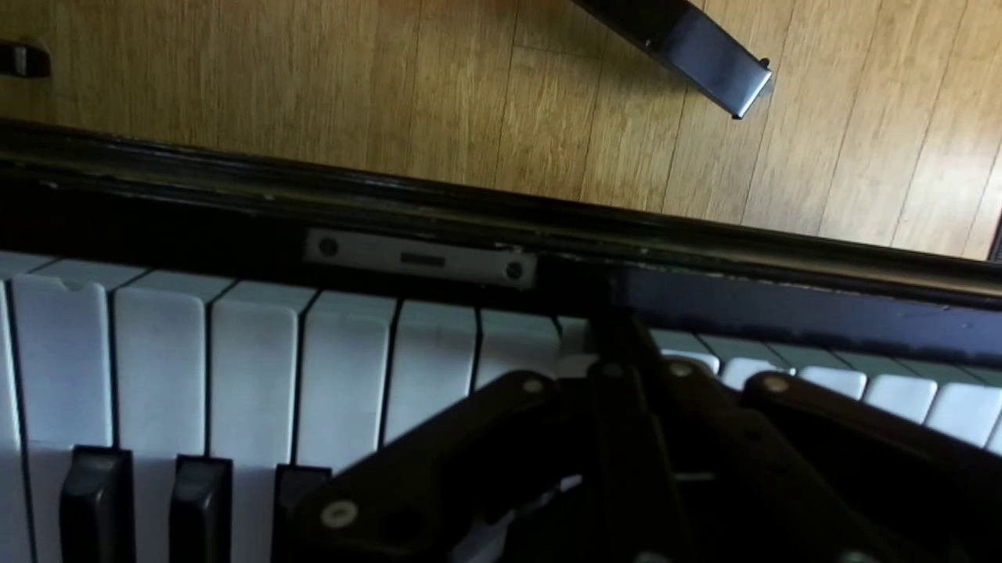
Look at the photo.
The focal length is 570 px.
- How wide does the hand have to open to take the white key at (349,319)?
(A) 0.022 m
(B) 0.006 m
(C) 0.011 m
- (A)
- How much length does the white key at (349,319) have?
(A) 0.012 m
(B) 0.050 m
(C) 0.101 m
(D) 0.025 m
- (B)
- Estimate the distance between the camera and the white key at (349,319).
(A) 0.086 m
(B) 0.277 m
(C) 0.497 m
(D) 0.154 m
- (D)
